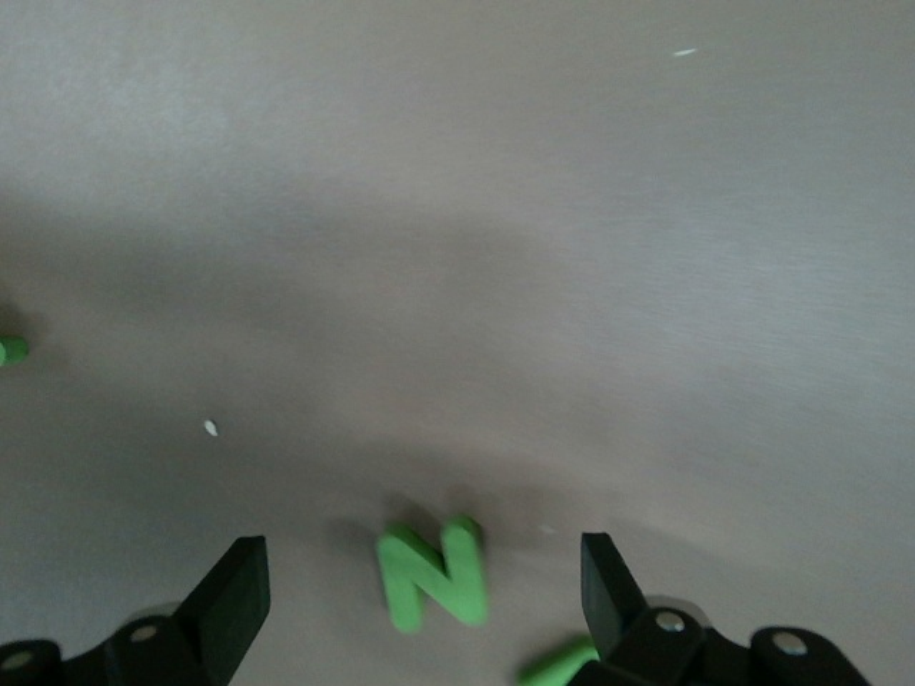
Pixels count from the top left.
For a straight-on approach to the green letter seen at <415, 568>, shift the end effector 0.1 inches to the left and 0.4 inches down.
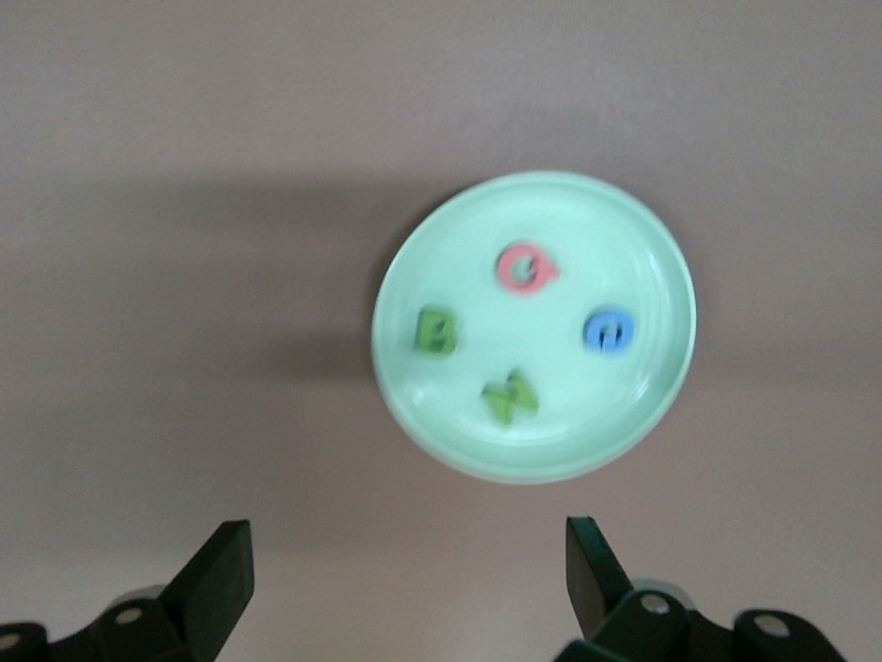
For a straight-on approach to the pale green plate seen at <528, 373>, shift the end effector 2.7 inches to the right and 0.4 inches up.
